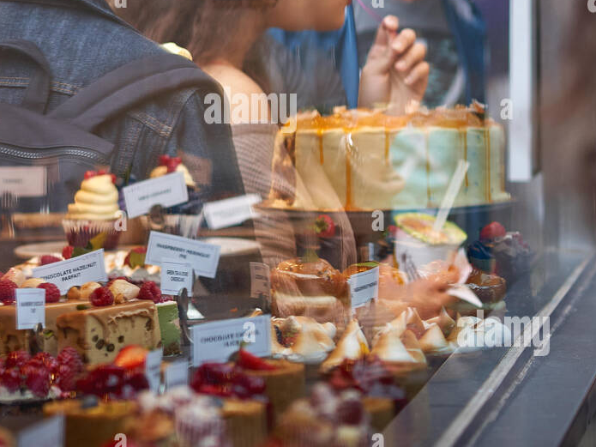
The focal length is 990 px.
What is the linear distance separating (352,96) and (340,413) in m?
2.22

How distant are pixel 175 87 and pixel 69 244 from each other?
2.18 ft

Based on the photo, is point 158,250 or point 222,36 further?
point 222,36

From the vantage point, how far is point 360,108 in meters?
3.97

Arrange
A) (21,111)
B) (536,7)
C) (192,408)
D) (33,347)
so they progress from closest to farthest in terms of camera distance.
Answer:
(192,408) < (33,347) < (21,111) < (536,7)

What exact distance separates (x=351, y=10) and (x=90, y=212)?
1411mm

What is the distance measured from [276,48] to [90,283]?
1344 mm

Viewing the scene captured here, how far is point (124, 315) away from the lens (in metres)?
2.59

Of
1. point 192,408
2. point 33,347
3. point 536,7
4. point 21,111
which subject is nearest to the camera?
point 192,408

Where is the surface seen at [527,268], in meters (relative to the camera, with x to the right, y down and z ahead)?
(0.88, 0.17, 3.85)

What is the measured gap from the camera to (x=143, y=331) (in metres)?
2.63

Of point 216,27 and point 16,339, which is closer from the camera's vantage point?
point 16,339

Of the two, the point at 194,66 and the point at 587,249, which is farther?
the point at 587,249

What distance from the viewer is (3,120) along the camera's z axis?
3.45m

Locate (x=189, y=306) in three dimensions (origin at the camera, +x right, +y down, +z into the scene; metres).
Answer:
(-0.32, 0.25, 2.93)

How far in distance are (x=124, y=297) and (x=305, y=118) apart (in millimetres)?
1239

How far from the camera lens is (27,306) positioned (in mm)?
2560

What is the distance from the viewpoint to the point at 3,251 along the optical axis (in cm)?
349

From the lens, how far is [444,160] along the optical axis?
11.8ft

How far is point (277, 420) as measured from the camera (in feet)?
6.41

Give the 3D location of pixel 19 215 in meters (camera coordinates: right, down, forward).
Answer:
(-1.01, -0.03, 3.53)

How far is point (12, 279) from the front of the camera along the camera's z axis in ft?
9.52

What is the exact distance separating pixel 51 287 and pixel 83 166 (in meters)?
0.81
